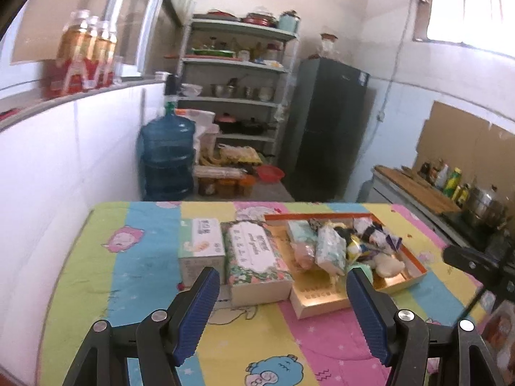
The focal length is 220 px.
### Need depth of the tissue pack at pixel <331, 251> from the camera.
Roughly 13.8 inches

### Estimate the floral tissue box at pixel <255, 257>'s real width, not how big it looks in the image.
Roughly 3.1 inches

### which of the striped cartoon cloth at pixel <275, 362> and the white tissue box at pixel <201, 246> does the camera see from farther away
The white tissue box

